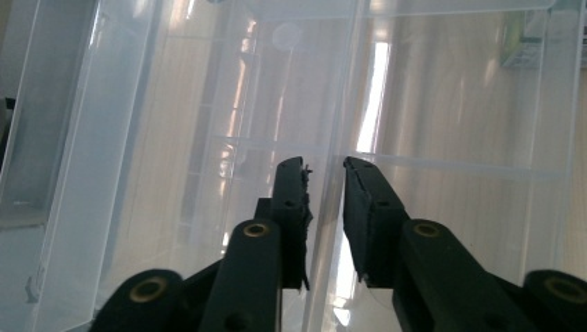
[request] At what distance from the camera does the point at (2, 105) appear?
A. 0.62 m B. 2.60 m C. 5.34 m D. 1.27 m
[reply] D. 1.27 m
